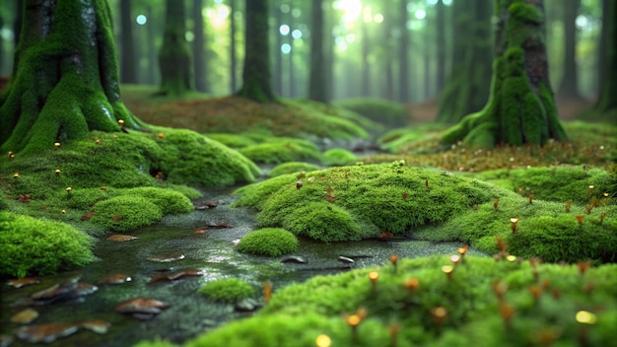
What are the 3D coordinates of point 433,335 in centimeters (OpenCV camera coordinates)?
(96, 124, 320)

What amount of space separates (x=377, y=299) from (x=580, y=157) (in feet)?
37.0

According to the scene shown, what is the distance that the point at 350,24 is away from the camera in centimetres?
7925

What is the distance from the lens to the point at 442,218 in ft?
23.3

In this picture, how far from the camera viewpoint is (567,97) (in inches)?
1401

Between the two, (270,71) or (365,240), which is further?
(270,71)

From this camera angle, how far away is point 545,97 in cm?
1401

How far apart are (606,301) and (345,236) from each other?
386 centimetres

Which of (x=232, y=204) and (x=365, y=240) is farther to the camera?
(x=232, y=204)

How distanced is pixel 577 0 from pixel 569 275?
41.7 meters

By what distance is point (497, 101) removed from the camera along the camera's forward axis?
1438 cm

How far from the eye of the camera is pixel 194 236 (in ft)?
22.4

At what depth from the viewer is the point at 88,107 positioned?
382 inches

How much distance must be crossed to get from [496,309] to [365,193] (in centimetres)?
442

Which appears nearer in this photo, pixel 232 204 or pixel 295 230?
pixel 295 230

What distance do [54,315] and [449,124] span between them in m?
26.6

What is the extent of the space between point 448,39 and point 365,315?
172 ft

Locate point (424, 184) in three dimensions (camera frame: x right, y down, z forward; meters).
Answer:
(2.20, 0.21, 7.91)

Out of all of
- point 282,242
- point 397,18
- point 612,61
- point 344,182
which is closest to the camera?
point 282,242

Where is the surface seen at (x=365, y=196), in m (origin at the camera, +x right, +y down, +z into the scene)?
(1.03, 0.42, 7.60)

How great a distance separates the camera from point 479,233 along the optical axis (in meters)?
6.41

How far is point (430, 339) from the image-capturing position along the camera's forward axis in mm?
3145

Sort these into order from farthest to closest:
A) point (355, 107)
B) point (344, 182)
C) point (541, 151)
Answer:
point (355, 107) → point (541, 151) → point (344, 182)
